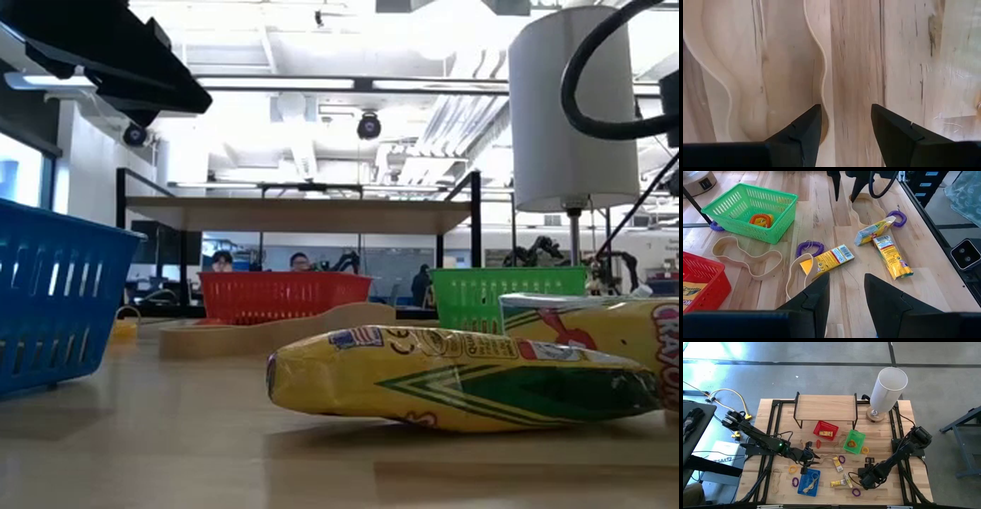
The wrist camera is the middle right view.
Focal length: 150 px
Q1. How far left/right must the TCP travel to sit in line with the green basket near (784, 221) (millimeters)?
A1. It's 109 millimeters left.

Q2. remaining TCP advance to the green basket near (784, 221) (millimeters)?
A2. About 210 millimeters, forward only.

